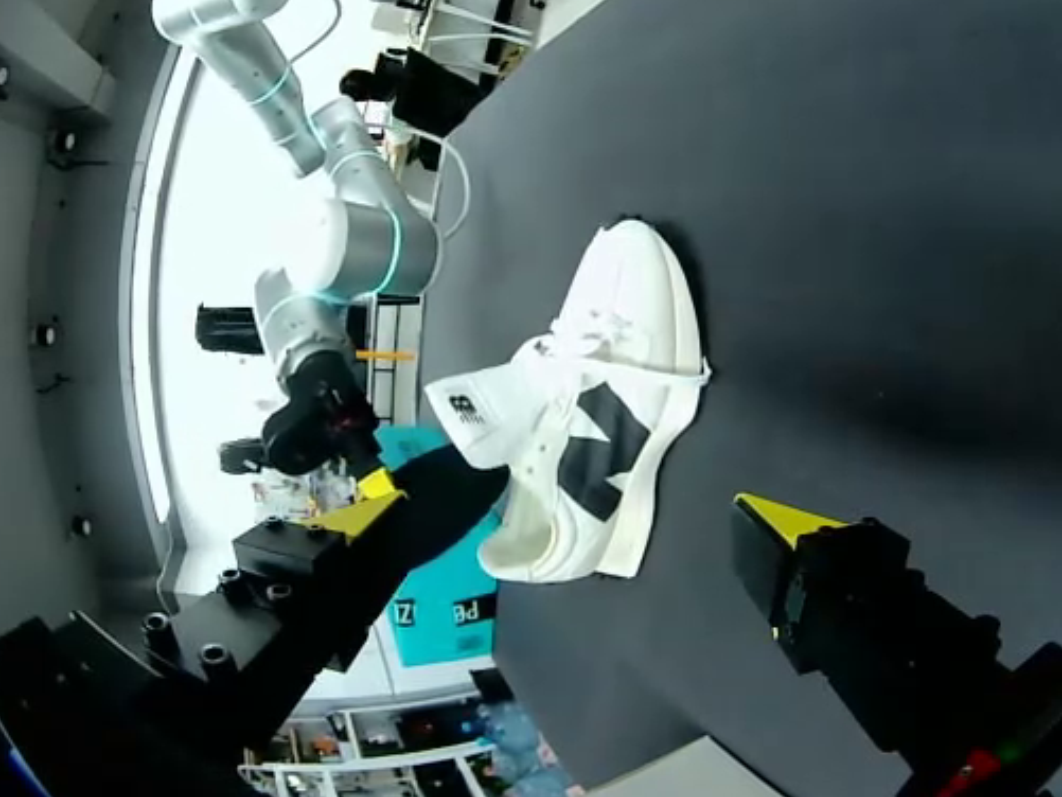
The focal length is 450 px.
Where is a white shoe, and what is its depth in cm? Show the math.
Pixel: (583, 416)
Opposite edges: (460, 452), (709, 372)
Size in pixels = √((709 − 460)² + (452 − 372)²) = 262 px
Real size ≈ 16.4 cm
Depth = focal length × real size / size in pixels = 450 × 16.4 / 262 = 28.2 cm
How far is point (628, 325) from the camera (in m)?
0.281
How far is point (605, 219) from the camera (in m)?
0.409
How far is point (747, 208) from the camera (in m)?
0.268
